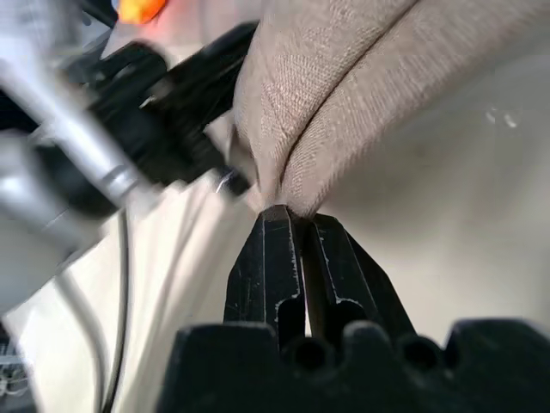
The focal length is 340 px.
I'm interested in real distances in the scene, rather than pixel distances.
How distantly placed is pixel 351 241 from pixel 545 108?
0.449 feet

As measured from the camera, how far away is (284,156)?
0.298 feet

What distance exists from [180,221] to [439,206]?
0.661ft

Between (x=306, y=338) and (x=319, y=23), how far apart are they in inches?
2.55

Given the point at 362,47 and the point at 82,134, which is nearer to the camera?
the point at 362,47

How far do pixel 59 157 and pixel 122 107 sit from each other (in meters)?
0.03

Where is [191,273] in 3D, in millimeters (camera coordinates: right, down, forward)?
(-61, 51, 262)

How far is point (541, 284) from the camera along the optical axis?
13.6cm

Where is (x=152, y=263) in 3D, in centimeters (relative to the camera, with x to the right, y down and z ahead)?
(-10.2, 5.0, 29.3)

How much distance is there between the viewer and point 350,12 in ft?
0.22

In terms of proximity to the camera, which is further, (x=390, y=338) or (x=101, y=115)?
(x=101, y=115)

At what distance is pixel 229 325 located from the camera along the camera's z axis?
60 mm

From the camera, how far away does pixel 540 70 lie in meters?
0.15

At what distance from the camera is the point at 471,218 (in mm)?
158

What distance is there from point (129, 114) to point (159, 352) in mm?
191

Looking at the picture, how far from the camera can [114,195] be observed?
0.14 m

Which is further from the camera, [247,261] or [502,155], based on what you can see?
[502,155]

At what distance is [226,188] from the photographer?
165mm

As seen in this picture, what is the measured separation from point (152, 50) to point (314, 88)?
3.73 inches

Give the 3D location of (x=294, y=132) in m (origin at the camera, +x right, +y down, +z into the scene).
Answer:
(0.006, -0.018, 0.085)

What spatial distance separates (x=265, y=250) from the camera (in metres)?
0.07
